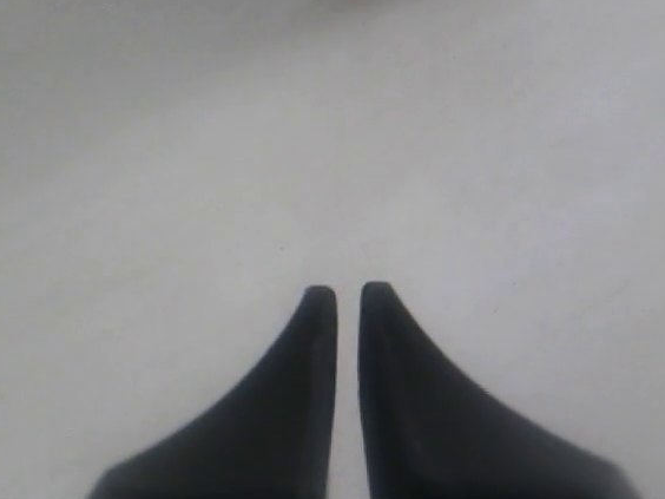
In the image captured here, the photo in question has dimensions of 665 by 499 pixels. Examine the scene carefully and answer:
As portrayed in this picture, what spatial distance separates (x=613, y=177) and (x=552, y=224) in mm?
52

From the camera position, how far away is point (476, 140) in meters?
0.405

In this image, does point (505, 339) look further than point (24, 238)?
No

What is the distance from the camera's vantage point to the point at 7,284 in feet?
1.408

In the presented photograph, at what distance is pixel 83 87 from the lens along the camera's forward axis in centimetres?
47.7

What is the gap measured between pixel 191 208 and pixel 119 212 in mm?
55

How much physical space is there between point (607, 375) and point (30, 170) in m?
0.434

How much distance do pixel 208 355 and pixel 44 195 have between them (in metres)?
0.188

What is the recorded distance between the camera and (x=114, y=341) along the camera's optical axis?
40.1 cm

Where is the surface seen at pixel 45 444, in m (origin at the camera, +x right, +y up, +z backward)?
(-0.182, -0.123, -0.385)

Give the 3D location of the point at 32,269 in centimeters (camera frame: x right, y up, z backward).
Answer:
(-21.6, -1.4, -43.0)

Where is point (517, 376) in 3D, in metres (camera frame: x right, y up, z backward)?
(0.110, -0.075, -0.349)

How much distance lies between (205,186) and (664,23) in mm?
349

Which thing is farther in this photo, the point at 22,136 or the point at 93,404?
the point at 22,136

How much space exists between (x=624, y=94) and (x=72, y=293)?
1.340ft

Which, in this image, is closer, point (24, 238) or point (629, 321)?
point (629, 321)

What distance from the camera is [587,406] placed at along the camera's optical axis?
340mm

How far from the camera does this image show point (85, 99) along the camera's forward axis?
0.473 metres

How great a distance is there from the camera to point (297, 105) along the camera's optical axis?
438mm

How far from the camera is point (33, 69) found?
1.615 ft

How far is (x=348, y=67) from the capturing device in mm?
440
